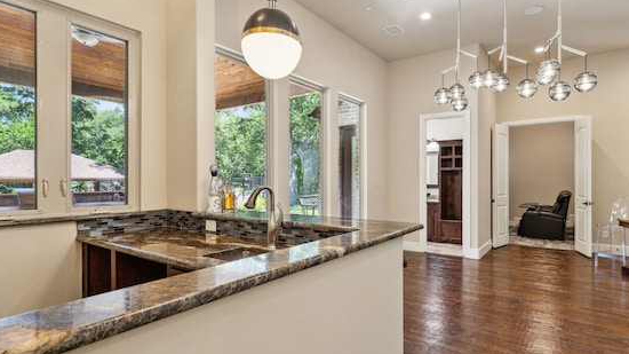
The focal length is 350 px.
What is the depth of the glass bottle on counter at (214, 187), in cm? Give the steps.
Edges: (214, 163), (214, 212)
Physical span ≈ 38.0 cm
Span in pixels = 212 − 163 = 49 px
Depth = focal length × physical span / span in pixels = 350 × 38.0 / 49 = 271.4 cm
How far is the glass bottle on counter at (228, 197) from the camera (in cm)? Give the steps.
Edges: (228, 182), (228, 212)
Physical span ≈ 22.6 cm
Span in pixels = 212 − 182 = 30 px
Depth = focal length × physical span / span in pixels = 350 × 22.6 / 30 = 263.7 cm
